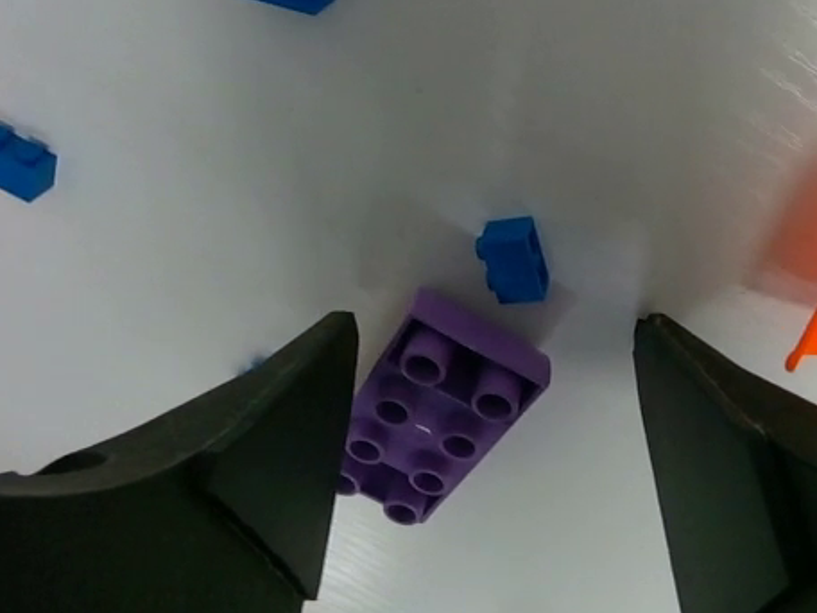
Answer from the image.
Prompt: What's the fingertip-to-target distance if the target is the purple brick at column 452, row 382 in mm? Number only.
Response: 16

